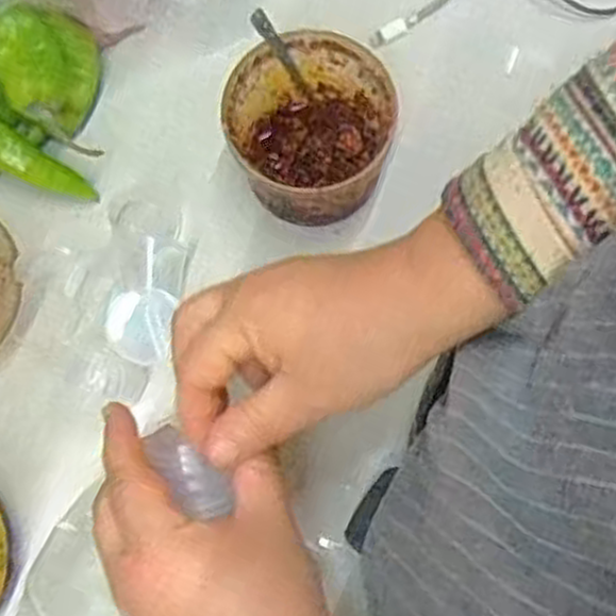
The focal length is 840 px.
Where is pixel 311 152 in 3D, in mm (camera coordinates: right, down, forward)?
(2, -88, 487)

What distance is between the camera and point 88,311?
0.47 meters

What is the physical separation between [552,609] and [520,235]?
0.14m

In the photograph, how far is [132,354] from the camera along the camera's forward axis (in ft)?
1.43

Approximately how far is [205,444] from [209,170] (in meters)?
0.23

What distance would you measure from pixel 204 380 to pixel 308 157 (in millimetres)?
190

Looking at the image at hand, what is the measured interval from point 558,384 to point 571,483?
45mm

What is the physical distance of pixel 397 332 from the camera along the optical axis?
1.027 ft

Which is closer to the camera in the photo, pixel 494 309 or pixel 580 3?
pixel 494 309

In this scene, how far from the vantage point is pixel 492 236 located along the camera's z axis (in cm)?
29.6

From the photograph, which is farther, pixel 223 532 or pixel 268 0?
pixel 268 0

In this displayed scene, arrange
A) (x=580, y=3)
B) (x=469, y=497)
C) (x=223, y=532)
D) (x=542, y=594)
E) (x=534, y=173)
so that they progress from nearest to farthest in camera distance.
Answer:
(x=542, y=594)
(x=469, y=497)
(x=534, y=173)
(x=223, y=532)
(x=580, y=3)

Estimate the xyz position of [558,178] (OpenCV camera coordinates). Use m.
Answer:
(0.086, -0.044, 0.288)

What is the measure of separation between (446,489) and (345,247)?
24.6 cm

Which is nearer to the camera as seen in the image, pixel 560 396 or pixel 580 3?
pixel 560 396

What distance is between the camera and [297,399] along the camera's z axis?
0.32 metres

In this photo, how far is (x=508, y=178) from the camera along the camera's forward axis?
297mm

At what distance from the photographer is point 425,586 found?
10.40 inches

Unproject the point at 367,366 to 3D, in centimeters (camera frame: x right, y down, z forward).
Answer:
(2.3, 2.2, 31.9)

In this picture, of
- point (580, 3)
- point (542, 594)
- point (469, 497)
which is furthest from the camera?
point (580, 3)

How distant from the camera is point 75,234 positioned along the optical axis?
1.637 feet

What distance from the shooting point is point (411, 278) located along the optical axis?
30.9 cm

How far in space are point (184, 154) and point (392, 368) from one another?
0.844ft
